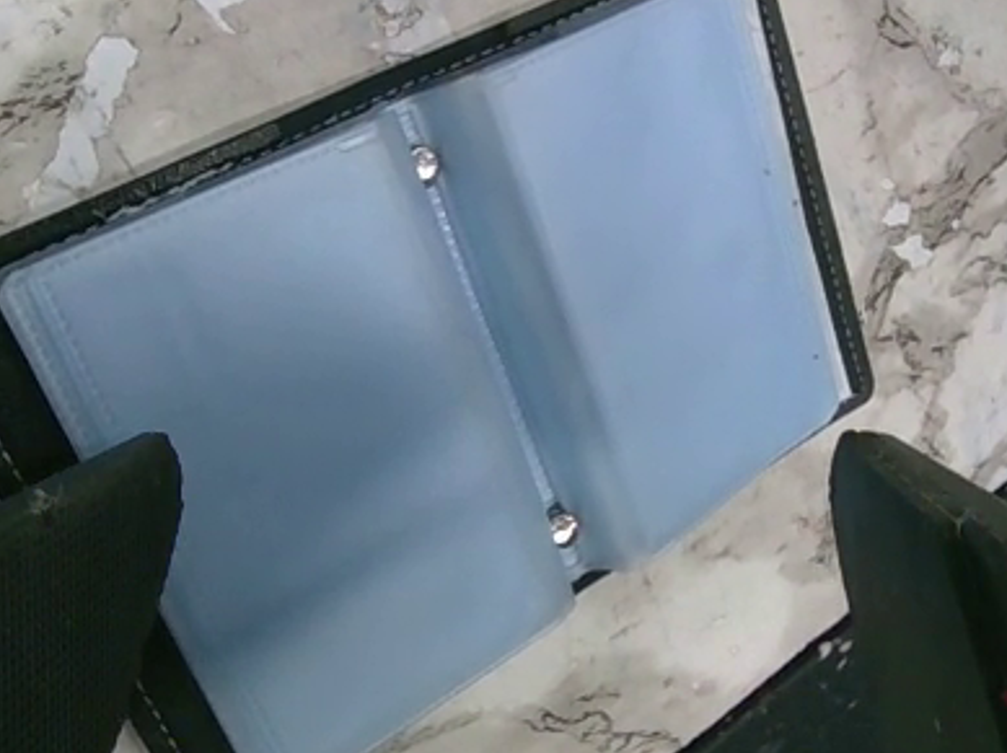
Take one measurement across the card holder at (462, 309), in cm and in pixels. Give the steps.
Actual size ≈ 9.9 cm
Opposite edges: (316, 103), (544, 628)
Size in pixels = √((544 − 316)² + (628 − 103)²) = 572 px
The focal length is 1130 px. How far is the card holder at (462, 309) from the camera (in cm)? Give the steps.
Distance from the camera = focal length × actual size ÷ size in pixels = 1130 × 9.9 ÷ 572 = 19.6 cm
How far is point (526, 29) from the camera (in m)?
0.192
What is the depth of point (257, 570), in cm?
17.1
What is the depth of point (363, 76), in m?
0.180
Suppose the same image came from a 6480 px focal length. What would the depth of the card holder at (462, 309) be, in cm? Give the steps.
Distance from the camera = focal length × actual size ÷ size in pixels = 6480 × 9.9 ÷ 572 = 112.2 cm
